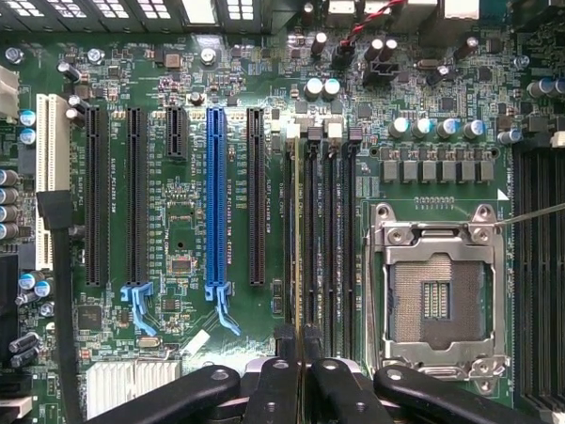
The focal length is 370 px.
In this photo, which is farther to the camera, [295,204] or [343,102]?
[343,102]

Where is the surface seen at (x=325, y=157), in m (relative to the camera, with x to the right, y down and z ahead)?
(0.022, -0.028, 0.193)

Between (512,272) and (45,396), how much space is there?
25.6 centimetres

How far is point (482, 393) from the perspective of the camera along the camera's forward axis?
198 mm

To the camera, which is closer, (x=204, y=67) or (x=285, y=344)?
(x=285, y=344)

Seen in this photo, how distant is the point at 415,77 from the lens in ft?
0.654

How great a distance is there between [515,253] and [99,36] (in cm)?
25.1

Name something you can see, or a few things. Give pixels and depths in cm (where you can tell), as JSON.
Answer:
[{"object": "empty CPU socket", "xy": [439, 291], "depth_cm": 19.6}, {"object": "ram", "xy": [297, 243]}]

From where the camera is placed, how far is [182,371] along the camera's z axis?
0.192m

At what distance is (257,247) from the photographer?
0.627ft

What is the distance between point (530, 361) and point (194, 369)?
0.180 m

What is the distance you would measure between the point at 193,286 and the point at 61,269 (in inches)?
2.50

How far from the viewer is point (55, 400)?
0.189 metres

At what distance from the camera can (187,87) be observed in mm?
194

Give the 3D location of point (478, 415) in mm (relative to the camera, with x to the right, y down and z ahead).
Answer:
(44, 46, 83)

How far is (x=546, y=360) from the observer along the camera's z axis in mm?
198

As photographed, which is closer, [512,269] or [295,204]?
[295,204]

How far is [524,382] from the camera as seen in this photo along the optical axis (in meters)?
0.198
